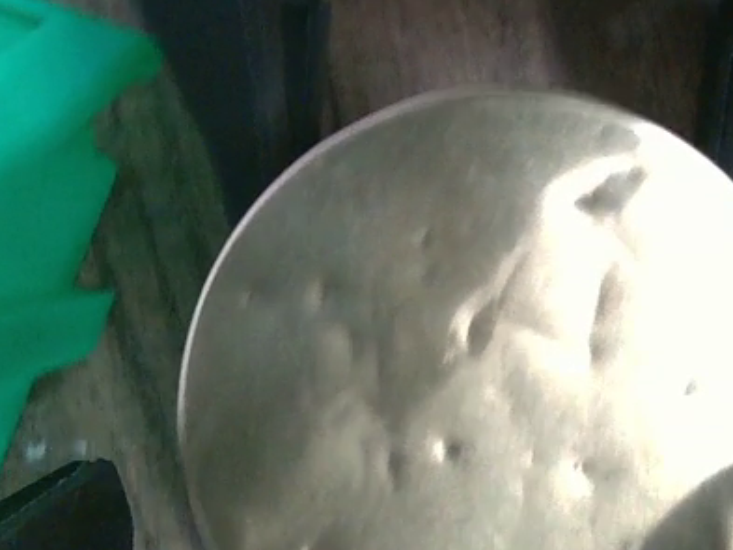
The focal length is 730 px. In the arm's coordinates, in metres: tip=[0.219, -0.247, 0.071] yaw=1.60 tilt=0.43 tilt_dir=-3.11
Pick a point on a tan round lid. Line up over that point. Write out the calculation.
Tan round lid: at (498, 409)
Going straight down, the gripper lands at: (467, 503)
Error right in the picture ≈ 0.003 m
Error up in the picture ≈ 0.013 m
Picture right, in the arm's axes = (cos(yaw), sin(yaw)) = (cos(1.60), sin(1.60)) = (-0.029, 1.000)
Picture up, in the arm's axes = (-sin(yaw), cos(yaw)) = (-1.000, -0.029)
Move = error right · picture right + error up · picture up = 0.003 · (-0.029, 1.000) + 0.013 · (-1.000, -0.029) = (-0.013, 0.003) m
New position = tip + move = (0.219, -0.247) + (-0.013, 0.003) = (0.206, -0.244) m
Distance to move = √((-0.013)² + 0.003²) = 0.013 m
Lined up before moving (within 0.02 m)? 0.013 < 0.02, so yes
